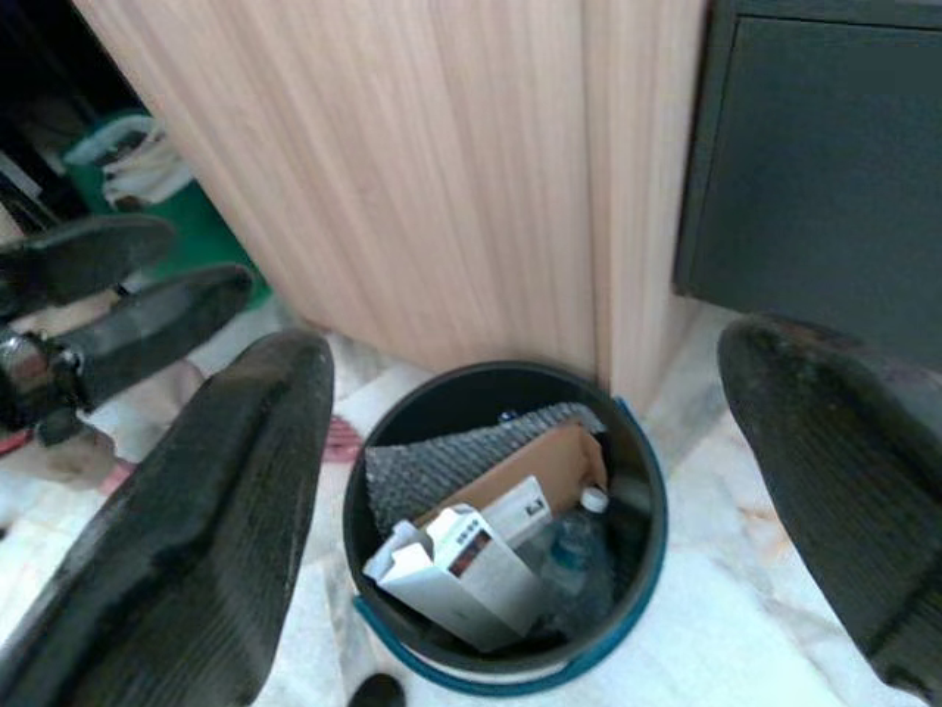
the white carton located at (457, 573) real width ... 9.4 cm
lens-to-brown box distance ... 61.1 cm
